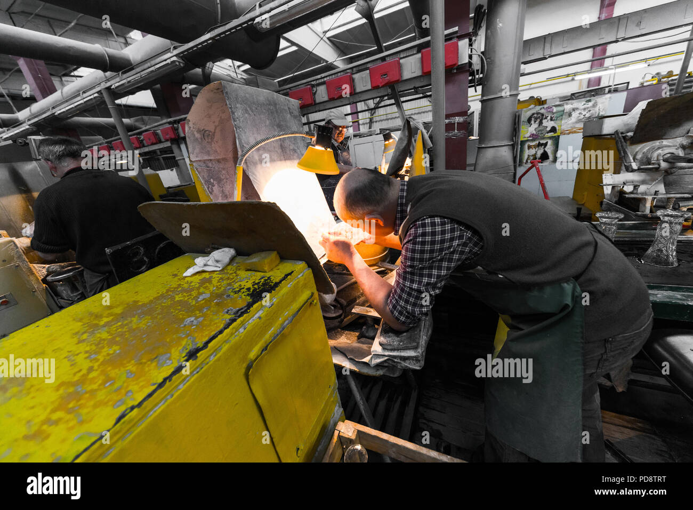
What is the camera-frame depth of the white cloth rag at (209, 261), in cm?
101.5
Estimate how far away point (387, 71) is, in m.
2.562
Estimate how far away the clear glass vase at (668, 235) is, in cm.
156.6
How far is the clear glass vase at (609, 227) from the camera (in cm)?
179.1
